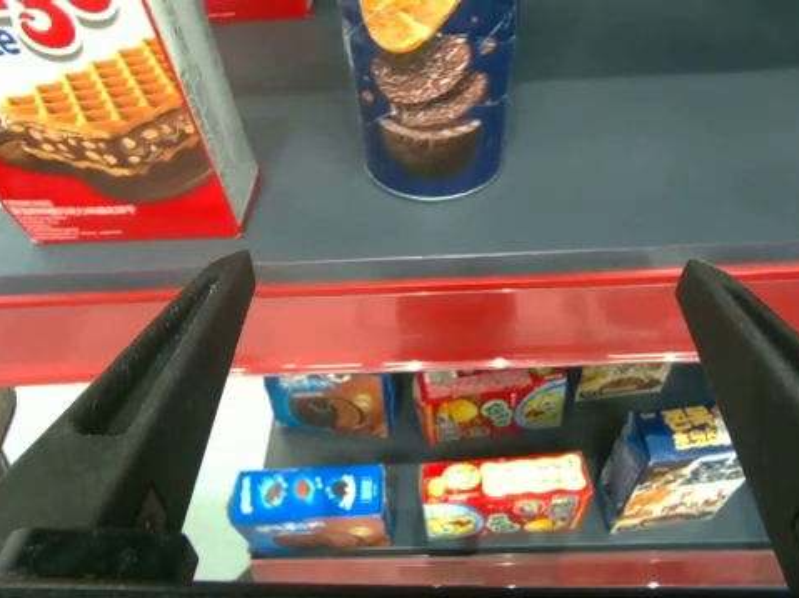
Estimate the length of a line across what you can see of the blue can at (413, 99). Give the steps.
Real size ≈ 6.1 cm
Opposite edges: (359, 99), (506, 99)
Size in pixels = 506 - 359 = 147 px
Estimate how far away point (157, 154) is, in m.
0.210
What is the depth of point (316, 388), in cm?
55.8
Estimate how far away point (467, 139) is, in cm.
22.9
